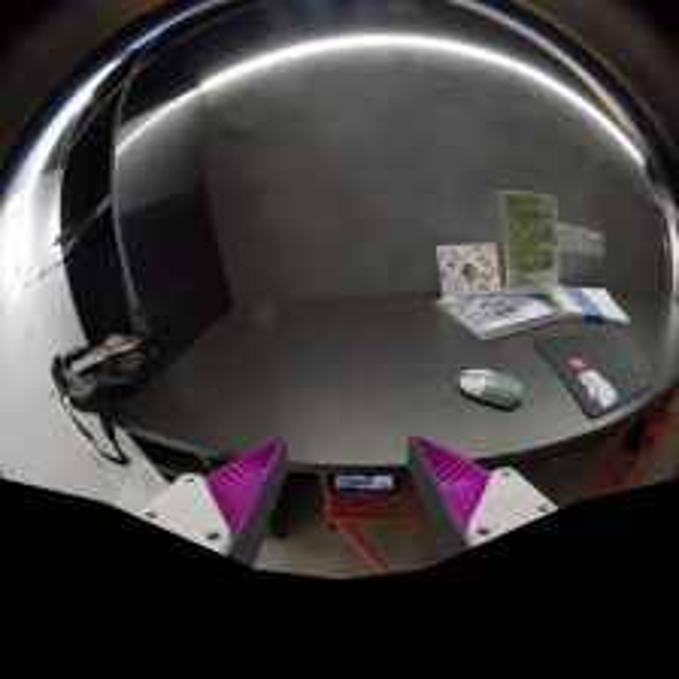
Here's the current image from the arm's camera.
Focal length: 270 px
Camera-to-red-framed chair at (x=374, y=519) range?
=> 40.8 cm
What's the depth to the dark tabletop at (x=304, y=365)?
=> 51.7 cm
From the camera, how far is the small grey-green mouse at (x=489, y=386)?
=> 34.1 cm
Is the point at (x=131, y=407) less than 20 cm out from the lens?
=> no
